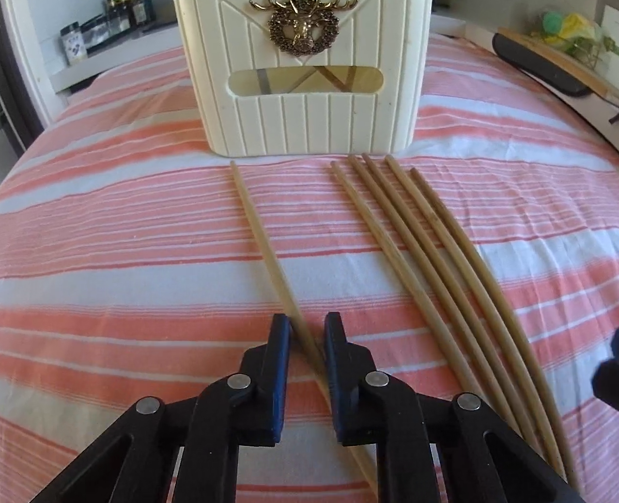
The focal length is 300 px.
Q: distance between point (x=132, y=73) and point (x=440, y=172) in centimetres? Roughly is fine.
54
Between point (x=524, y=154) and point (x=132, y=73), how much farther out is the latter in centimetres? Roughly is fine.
20
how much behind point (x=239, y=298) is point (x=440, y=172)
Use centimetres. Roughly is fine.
5
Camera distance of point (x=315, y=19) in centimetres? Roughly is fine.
13
